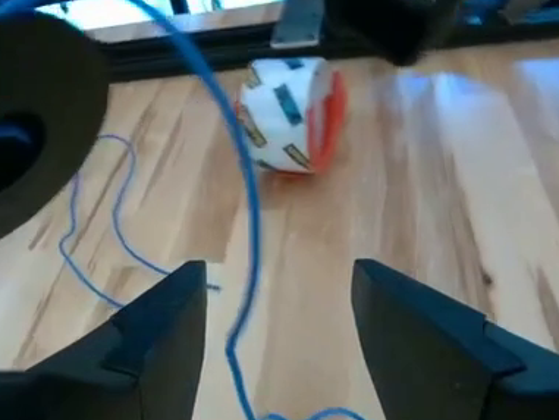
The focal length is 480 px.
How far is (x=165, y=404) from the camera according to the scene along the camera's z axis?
0.068 metres

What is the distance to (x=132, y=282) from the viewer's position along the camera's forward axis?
0.336m

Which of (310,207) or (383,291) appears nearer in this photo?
(383,291)

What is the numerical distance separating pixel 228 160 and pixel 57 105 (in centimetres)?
32.2

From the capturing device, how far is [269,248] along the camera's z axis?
1.122 feet

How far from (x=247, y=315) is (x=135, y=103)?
31.7cm

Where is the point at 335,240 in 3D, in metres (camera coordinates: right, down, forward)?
(0.038, 0.021, 0.340)

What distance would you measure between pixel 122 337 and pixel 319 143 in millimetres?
301

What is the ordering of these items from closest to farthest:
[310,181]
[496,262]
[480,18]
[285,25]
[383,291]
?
1. [383,291]
2. [496,262]
3. [310,181]
4. [480,18]
5. [285,25]

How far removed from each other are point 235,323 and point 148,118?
279 mm

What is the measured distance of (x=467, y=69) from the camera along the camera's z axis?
0.465 metres

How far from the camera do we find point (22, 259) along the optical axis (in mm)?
369

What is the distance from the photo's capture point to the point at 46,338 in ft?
1.019

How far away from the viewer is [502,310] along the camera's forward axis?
0.286 meters

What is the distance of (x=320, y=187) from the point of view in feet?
1.246

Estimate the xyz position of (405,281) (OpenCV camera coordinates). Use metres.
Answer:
(0.024, 0.014, 0.094)

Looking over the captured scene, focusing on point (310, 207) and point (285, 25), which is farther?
point (285, 25)

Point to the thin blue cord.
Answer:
[254,219]
